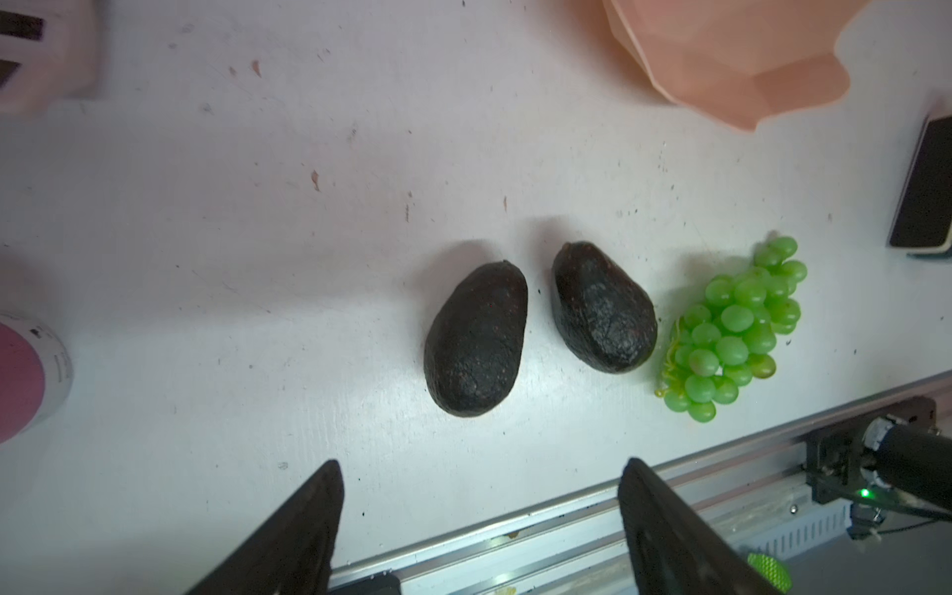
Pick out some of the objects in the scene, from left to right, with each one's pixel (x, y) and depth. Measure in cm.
dark avocado: [473, 346]; 18.1 cm
dark avocado: [606, 319]; 20.3 cm
bright green ball: [676, 401]; 24.7 cm
bright green ball: [697, 314]; 26.4 cm
bright green ball: [698, 389]; 23.5 cm
bright green ball: [703, 362]; 23.2 cm
bright green ball: [704, 412]; 24.2 cm
bright green ball: [706, 334]; 24.0 cm
bright green ball: [718, 292]; 25.1 cm
green grape bunch: [724, 341]; 23.1 cm
bright green ball: [727, 391]; 23.5 cm
bright green ball: [731, 350]; 22.6 cm
bright green ball: [736, 318]; 23.6 cm
bright green ball: [741, 374]; 23.6 cm
bright green ball: [760, 338]; 22.9 cm
bright green ball: [761, 366]; 24.0 cm
bright green ball: [766, 257]; 29.0 cm
bright green ball: [786, 247]; 29.0 cm
bright green ball: [796, 270]; 27.6 cm

